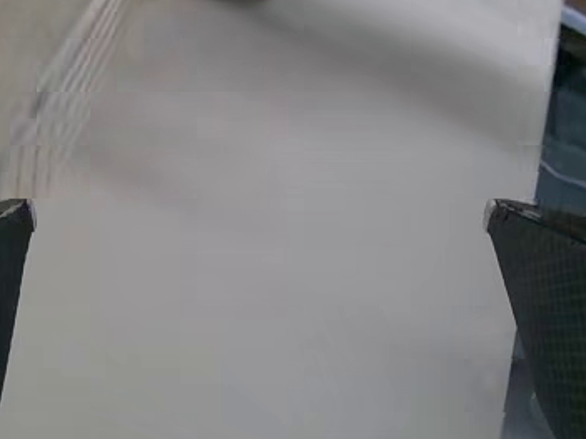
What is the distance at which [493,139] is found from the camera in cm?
39.1

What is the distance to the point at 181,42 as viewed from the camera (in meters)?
0.34

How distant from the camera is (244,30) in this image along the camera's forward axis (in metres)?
0.36

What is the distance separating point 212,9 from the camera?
14.25 inches

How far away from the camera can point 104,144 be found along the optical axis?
0.933ft

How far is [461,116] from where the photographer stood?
394 millimetres

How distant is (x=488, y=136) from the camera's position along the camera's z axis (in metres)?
0.39

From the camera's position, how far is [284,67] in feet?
1.18

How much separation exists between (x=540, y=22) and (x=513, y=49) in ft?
0.18

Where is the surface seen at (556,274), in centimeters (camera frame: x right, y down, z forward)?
(3.3, 0.7, 8.9)

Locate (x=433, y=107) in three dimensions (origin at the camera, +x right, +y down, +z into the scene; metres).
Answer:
(0.079, -0.065, 0.388)

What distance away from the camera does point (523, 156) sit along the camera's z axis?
392 mm

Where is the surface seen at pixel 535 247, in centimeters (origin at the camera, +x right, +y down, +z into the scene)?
(3.3, 0.4, 9.5)
